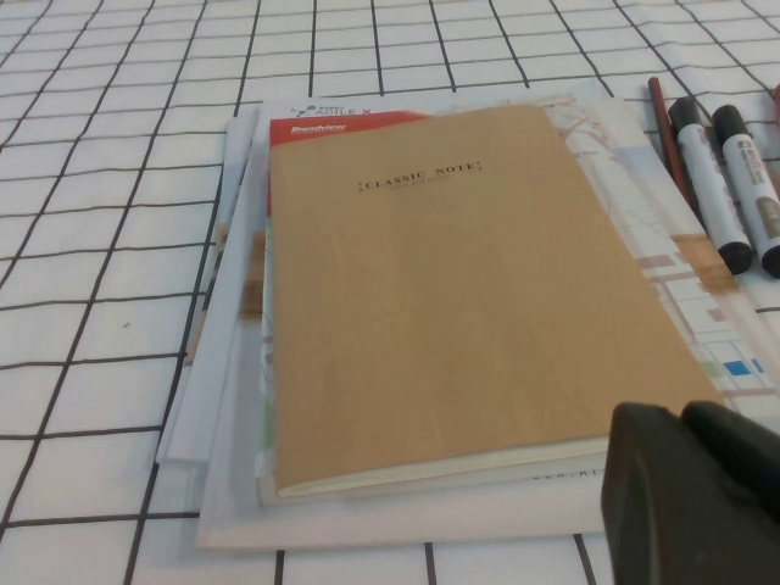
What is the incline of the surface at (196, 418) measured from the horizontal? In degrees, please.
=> approx. 3 degrees
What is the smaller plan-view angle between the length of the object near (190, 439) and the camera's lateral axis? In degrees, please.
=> approx. 89 degrees
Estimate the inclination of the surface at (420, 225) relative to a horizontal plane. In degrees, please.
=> approx. 2 degrees
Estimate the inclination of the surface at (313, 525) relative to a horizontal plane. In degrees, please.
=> approx. 12 degrees
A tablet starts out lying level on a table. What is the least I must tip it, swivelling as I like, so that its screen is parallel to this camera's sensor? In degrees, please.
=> approx. 50 degrees
